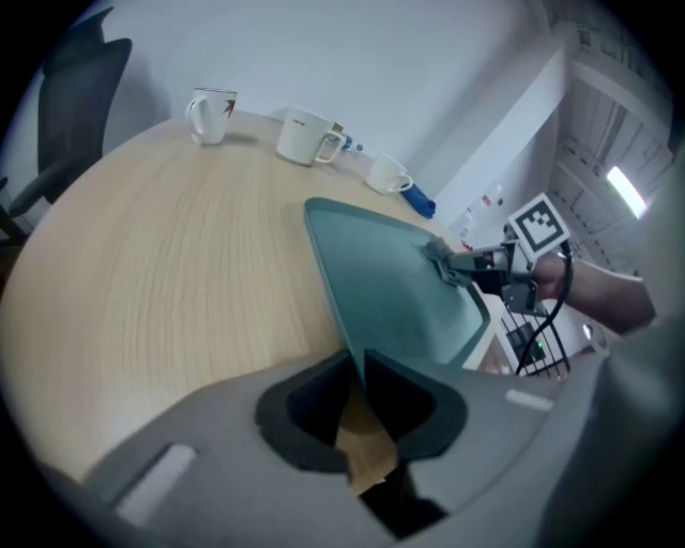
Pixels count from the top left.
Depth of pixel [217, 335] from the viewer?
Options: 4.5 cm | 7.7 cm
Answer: 7.7 cm
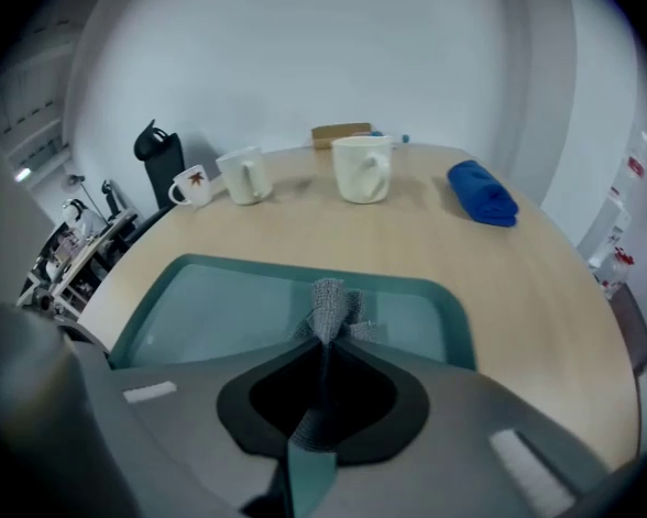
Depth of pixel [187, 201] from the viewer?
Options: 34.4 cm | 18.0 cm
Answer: 34.4 cm
